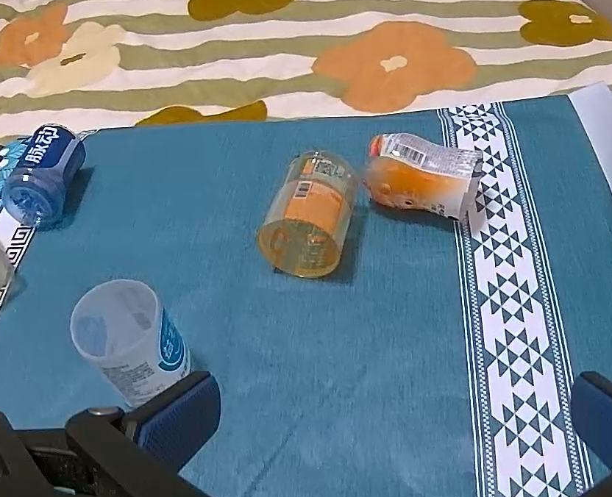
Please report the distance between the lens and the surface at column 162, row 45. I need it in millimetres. Depth: 1081 millimetres.
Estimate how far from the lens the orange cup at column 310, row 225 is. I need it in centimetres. Estimated at 37.2 centimetres.
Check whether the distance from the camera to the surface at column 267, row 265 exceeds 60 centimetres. nope
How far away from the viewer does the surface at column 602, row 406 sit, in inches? It's 4.1 inches away.
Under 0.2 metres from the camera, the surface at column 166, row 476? yep
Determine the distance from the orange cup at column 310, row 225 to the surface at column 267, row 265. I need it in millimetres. Around 71 millimetres.
